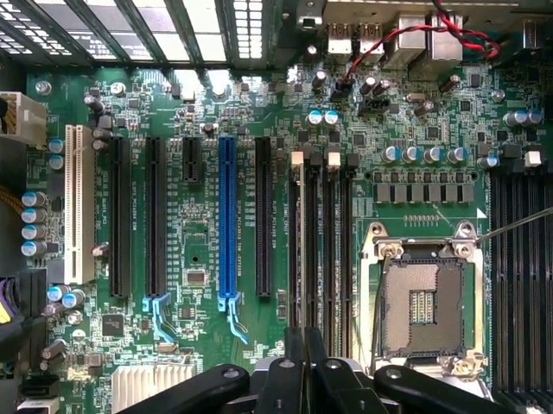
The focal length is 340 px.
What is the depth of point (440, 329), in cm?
20.4
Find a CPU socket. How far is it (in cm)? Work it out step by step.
Pixel: (422, 301)
Edges: (358, 298), (483, 298)
Apparent size = 483 - 358 = 125 px
Actual size ≈ 7.9 cm
Distance = focal length × actual size / apparent size = 340 × 7.9 / 125 = 21.5 cm
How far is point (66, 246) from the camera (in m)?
0.180
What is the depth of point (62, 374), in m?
0.193
